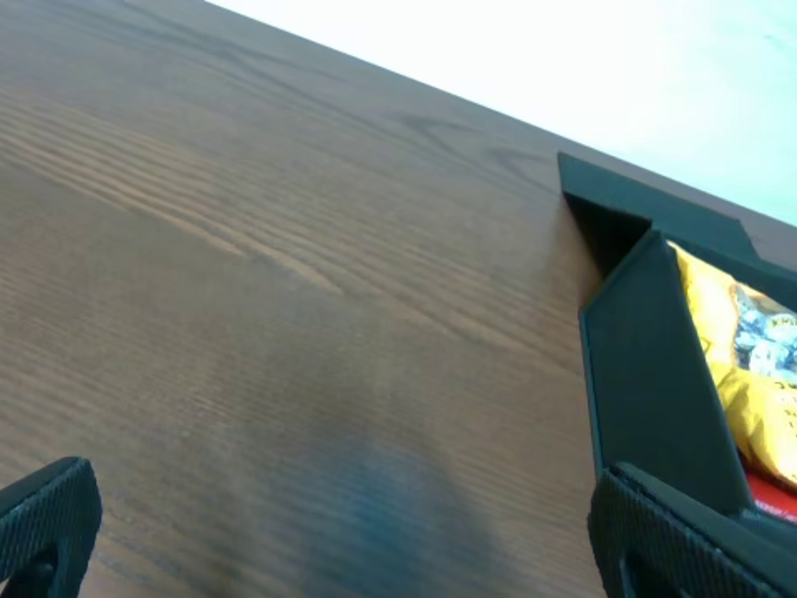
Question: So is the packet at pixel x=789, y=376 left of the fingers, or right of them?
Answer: Right

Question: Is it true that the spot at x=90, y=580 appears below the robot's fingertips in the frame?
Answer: Yes

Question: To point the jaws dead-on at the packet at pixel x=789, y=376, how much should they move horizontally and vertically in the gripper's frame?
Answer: Right: 20.3 centimeters, down: 6.4 centimeters

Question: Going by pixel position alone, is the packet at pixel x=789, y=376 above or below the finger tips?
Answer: Above

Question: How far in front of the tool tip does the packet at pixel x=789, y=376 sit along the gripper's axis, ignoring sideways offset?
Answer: ~13.1 centimeters

